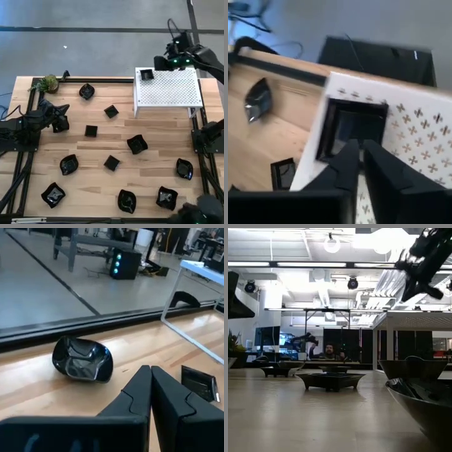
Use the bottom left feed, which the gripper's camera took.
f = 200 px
Quick one: is the wavy plate located at 82,357 under 0.035 meters wide? Yes or no?
Answer: No
The wavy plate located at 82,357 is how far from the camera? Report lengths in m. Roughly is fine.
Answer: 0.30 meters
What's the as-the-crow-flies distance from the wavy plate located at 82,357 to the square plate located at 200,382? Report lengths in m. Roughly is fine.
Answer: 0.20 meters
